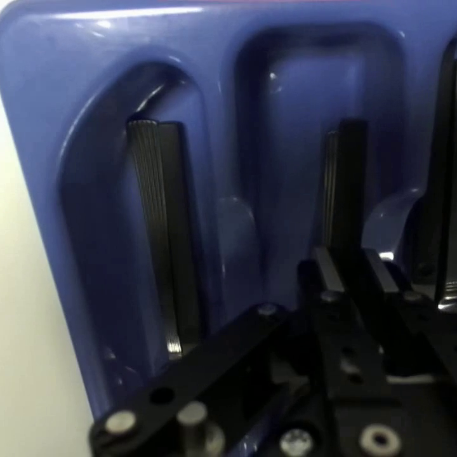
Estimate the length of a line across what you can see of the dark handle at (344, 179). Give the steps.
Physical span ≈ 4.8 cm
Edge pixels: (341, 250), (347, 120)
Apparent span = √((347 − 341)² + (250 − 120)²) = 130 px
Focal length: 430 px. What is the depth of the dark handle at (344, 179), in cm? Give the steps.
Distance = focal length × physical span / apparent span = 430 × 4.8 / 130 = 15.9 cm
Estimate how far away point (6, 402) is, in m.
0.26
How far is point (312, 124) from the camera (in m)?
0.20
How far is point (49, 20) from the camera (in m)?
0.14
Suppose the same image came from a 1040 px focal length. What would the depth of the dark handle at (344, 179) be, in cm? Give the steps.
Distance = focal length × physical span / apparent span = 1040 × 4.8 / 130 = 38.4 cm
